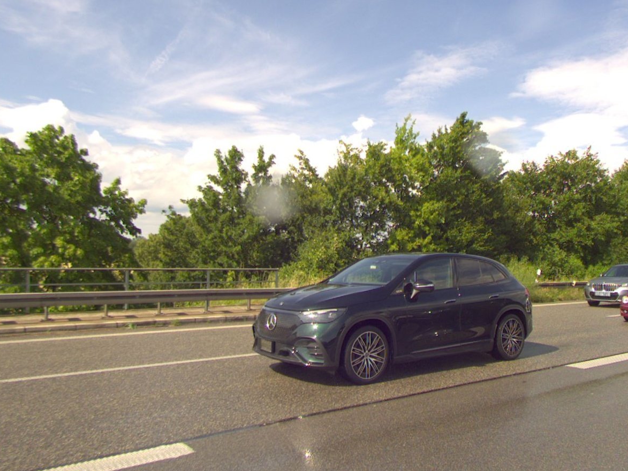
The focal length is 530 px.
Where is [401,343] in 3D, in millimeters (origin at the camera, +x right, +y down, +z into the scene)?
(1160, 1369, 6904)

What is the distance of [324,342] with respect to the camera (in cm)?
641

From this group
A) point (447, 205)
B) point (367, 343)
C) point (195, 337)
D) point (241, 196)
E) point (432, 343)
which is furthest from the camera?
point (447, 205)

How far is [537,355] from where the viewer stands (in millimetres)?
8369

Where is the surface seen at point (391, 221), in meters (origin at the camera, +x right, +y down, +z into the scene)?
(3.73, -0.62, 25.38)

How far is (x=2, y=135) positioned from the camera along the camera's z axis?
64.1 feet

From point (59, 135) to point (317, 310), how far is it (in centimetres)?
1735

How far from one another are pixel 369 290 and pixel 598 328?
26.0ft

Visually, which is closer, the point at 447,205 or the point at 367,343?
the point at 367,343

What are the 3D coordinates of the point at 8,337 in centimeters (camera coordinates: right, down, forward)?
(-599, 193, 1054)

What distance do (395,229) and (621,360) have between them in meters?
16.6

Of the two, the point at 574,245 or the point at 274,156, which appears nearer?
the point at 274,156

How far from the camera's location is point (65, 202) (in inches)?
721

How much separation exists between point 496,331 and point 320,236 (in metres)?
14.3

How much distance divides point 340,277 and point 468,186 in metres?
19.2

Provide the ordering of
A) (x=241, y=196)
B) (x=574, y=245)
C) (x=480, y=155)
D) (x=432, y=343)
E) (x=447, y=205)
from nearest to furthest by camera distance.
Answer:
(x=432, y=343) < (x=241, y=196) < (x=447, y=205) < (x=480, y=155) < (x=574, y=245)

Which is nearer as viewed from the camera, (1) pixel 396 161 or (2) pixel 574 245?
(1) pixel 396 161

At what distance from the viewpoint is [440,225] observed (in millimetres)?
26399

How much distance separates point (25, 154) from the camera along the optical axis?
19.7 meters

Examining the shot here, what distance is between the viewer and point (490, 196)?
92.1 feet

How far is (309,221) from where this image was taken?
80.0 ft

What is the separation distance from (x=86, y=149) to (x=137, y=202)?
331cm

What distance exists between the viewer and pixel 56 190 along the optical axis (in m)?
18.9
